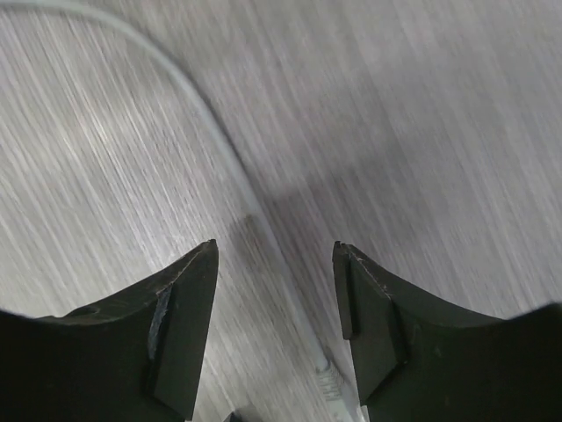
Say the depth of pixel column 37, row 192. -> ~175mm.
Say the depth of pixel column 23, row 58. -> ~169mm.
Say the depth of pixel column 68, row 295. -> ~179mm.
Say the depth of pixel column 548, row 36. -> ~160mm.
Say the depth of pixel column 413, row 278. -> ~172mm.
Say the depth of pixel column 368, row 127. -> ~166mm.
